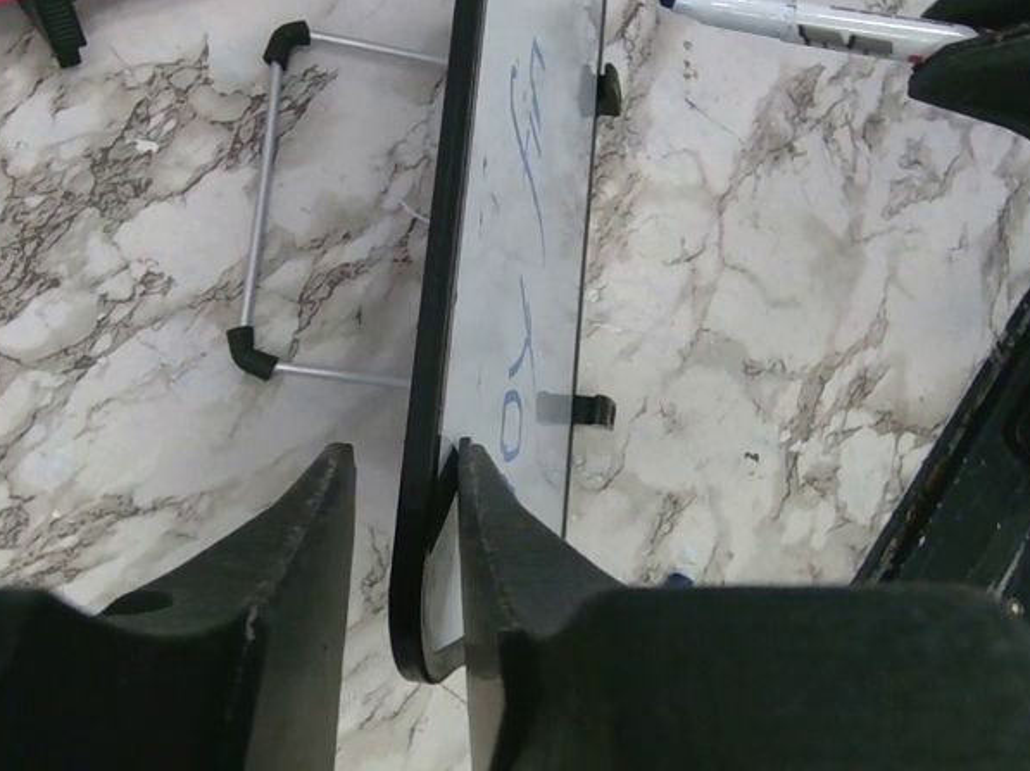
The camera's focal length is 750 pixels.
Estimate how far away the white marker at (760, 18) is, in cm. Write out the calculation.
Physical size ≈ 6.9 cm
Edge pixels: (662, 4), (943, 45)
Size in the image = √((943 - 662)² + (45 - 4)²) = 284 px
Distance from the camera = focal length × physical size / size in the image = 750 × 6.9 / 284 = 18.2 cm
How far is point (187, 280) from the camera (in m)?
0.307
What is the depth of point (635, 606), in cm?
3.6
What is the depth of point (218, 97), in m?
0.322
